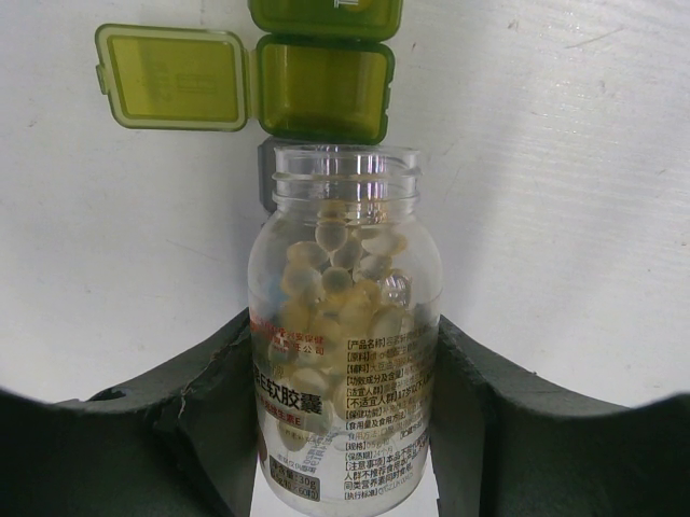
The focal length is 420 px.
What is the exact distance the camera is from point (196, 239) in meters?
0.184

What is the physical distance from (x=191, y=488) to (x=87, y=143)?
144mm

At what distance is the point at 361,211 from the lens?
0.093m

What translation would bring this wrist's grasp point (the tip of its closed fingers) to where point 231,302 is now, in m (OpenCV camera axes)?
(-0.055, 0.001, 0.053)

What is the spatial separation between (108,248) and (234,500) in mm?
139

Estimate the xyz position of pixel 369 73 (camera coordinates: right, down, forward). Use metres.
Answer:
(0.007, -0.054, 0.120)

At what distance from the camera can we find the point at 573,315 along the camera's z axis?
0.614 feet

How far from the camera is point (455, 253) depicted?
0.175 meters

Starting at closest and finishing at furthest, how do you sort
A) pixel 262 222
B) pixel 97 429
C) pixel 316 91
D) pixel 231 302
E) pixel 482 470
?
pixel 97 429 → pixel 482 470 → pixel 316 91 → pixel 262 222 → pixel 231 302

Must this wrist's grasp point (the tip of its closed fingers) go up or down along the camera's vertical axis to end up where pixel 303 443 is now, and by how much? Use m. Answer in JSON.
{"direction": "down", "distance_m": 0.025}

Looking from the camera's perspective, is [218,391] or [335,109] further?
[335,109]

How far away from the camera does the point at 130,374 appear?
24.3 centimetres

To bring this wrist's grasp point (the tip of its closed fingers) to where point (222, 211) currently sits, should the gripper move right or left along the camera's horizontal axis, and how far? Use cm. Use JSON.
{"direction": "left", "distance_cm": 5.1}

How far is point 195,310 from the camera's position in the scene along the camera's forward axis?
20.8cm

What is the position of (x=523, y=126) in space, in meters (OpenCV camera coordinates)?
(0.061, -0.047, 0.144)

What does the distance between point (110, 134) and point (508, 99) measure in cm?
14.5

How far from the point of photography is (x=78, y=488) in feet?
0.157

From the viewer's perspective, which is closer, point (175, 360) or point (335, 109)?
point (175, 360)

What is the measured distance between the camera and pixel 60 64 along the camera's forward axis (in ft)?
0.482

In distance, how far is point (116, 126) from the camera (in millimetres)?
158

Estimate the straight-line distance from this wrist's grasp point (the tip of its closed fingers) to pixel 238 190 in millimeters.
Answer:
66

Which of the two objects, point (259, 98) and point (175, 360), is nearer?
point (175, 360)

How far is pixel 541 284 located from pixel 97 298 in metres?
0.211

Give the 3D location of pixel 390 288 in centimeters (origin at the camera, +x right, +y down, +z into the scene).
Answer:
(1.0, 0.6, 9.3)

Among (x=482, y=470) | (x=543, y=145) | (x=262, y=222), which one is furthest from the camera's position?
(x=262, y=222)

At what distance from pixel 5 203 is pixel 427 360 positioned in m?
0.193

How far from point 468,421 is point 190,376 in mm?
56
